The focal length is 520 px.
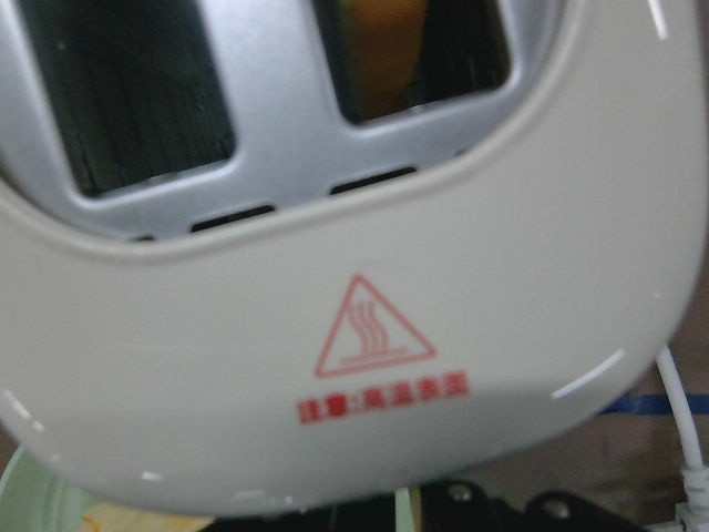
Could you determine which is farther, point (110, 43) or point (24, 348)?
point (110, 43)

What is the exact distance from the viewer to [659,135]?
0.237 feet

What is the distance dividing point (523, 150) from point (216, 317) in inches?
1.97

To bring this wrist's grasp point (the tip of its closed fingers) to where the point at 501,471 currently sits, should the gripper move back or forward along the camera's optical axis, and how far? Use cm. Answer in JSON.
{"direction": "forward", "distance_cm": 8.3}

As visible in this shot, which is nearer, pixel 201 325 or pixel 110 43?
pixel 201 325

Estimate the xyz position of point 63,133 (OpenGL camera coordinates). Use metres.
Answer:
(-0.045, 0.020, -0.079)

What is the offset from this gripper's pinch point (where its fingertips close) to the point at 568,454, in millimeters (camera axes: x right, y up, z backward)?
(87, -31, -81)

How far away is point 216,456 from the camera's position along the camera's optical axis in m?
0.079

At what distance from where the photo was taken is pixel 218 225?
7.7cm

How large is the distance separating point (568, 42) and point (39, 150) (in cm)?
7.8

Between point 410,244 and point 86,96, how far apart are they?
62 millimetres

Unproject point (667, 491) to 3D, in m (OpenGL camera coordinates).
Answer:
(0.146, -0.106, -0.241)

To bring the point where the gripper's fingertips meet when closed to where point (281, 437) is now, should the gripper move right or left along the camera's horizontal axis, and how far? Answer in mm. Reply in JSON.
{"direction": "left", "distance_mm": 23}

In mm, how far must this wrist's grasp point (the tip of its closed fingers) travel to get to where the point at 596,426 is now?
128

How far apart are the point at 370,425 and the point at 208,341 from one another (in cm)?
2.7

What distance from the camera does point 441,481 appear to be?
11.4 centimetres

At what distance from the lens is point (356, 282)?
74 millimetres

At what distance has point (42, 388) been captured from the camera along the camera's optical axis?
7.9 centimetres

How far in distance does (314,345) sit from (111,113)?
6.0cm

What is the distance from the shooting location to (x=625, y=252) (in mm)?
74

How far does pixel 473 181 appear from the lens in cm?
7.2

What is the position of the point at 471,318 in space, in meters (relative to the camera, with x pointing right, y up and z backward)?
(0.016, -0.008, -0.074)

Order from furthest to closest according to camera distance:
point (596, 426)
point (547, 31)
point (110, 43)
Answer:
point (596, 426)
point (110, 43)
point (547, 31)

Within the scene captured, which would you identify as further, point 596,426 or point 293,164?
point 596,426

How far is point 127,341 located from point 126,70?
0.062 meters

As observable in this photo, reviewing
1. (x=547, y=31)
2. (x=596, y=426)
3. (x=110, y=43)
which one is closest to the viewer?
(x=547, y=31)

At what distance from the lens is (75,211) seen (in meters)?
0.078
